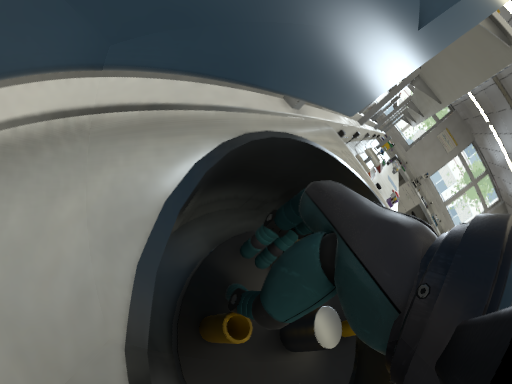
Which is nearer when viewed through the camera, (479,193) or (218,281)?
(218,281)

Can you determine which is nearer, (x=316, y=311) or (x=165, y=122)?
(x=165, y=122)

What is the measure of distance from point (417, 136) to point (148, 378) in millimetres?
14477

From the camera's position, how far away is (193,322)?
0.478ft

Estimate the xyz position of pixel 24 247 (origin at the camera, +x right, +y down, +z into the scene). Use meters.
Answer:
(-0.067, 0.016, 0.035)

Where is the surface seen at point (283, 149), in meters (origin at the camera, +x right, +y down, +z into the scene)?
(0.025, -0.038, 0.190)

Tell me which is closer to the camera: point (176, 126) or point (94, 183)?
point (94, 183)

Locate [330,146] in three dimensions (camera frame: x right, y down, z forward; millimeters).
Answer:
(88, -53, 240)

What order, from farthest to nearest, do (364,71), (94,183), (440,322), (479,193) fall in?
1. (479,193)
2. (364,71)
3. (94,183)
4. (440,322)

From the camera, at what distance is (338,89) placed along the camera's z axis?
16.6 cm

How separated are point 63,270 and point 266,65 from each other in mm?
116

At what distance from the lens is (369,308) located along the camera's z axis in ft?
0.16

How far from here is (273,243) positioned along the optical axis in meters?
0.18

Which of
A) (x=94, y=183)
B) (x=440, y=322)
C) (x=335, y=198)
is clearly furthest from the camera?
(x=335, y=198)

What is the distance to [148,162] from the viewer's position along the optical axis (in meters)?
0.08

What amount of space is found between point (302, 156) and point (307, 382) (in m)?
0.24

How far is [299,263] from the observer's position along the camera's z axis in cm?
8.0

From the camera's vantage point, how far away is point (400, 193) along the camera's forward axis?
4158 millimetres

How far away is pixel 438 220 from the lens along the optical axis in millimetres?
4109

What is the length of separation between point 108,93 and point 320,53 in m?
0.19

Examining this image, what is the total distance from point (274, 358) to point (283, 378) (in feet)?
0.08

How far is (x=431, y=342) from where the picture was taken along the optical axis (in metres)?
0.03

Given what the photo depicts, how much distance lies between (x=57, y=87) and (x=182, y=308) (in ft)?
0.74
